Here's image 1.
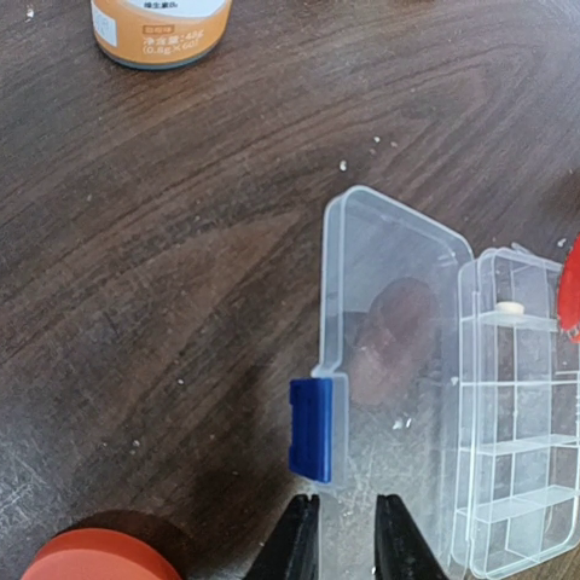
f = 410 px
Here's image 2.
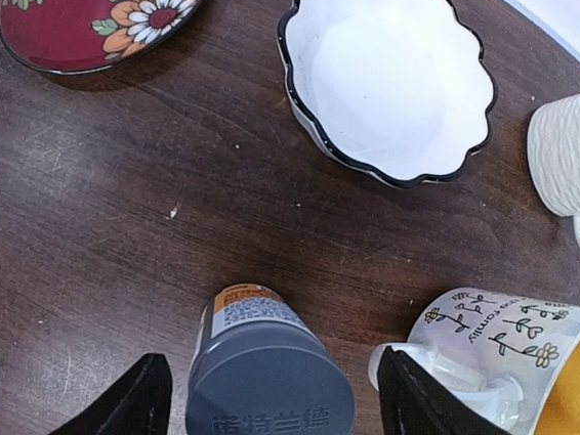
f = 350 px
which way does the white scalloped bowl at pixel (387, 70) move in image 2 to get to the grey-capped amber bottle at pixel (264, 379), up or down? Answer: down
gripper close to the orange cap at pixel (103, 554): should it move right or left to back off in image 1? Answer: right
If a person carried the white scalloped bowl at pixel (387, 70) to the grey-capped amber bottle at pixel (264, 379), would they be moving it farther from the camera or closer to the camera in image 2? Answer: closer
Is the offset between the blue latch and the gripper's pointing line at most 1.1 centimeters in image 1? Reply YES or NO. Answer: NO
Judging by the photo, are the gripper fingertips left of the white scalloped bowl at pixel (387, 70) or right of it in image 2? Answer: left
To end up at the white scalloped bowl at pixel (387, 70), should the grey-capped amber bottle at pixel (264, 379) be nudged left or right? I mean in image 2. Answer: right
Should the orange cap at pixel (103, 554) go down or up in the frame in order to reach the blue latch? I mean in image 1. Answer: up
